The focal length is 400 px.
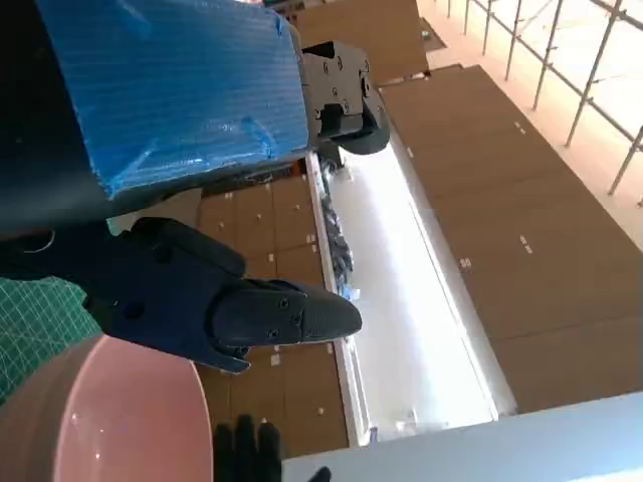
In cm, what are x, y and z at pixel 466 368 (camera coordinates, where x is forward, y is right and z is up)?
(187.3, 70.0, -59.5)

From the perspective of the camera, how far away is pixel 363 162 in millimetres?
3027

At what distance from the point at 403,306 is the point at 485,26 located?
2.89 meters

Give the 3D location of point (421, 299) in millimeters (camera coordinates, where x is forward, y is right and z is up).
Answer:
(2159, 555, -308)

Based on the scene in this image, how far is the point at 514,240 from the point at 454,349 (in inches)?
24.24

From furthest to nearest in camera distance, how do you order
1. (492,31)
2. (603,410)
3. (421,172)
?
(492,31) > (421,172) > (603,410)

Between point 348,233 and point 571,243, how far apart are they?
49.17 inches

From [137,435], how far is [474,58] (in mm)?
3901

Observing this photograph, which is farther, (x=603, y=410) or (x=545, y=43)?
(x=545, y=43)

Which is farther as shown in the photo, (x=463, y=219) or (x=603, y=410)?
(x=463, y=219)

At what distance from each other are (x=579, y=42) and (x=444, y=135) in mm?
1257

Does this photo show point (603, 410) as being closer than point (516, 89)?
Yes

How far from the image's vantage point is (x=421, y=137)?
259.2 cm

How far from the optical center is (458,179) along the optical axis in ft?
7.47

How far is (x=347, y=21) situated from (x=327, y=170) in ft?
4.80

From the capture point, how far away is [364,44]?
341.1 cm

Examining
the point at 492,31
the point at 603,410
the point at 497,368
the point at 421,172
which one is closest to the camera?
the point at 603,410

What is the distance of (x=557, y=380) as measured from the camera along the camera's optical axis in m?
1.49

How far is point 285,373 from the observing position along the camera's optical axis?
1.72 meters

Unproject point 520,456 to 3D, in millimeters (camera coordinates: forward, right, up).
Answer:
(875, 451, -478)

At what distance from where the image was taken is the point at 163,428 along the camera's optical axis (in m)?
0.30

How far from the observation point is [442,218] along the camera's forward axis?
6.957ft

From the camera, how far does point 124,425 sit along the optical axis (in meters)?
0.29
